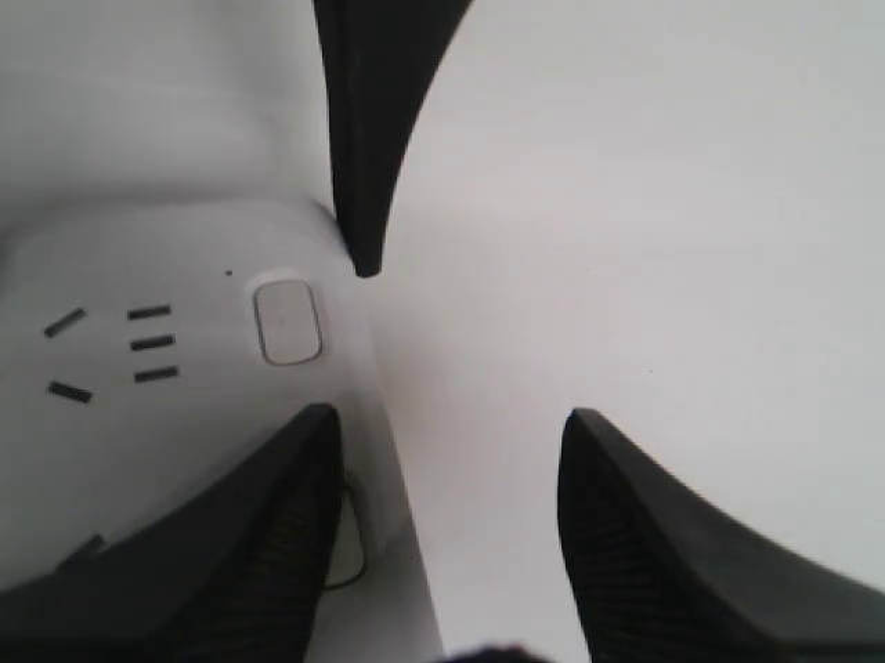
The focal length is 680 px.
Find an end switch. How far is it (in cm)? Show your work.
Pixel: (286, 321)
Endpoints: (279, 281), (296, 363)
Size in the image = √((296 - 279)² + (363 - 281)²) = 84 px
Actual size ≈ 1.7 cm
Depth = focal length × actual size / size in the image = 680 × 1.7 / 84 = 13.8 cm
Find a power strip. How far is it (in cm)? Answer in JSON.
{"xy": [166, 263], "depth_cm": 12.7}
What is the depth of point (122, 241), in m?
0.126
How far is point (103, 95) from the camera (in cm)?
16.5
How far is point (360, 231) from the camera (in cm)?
13.9
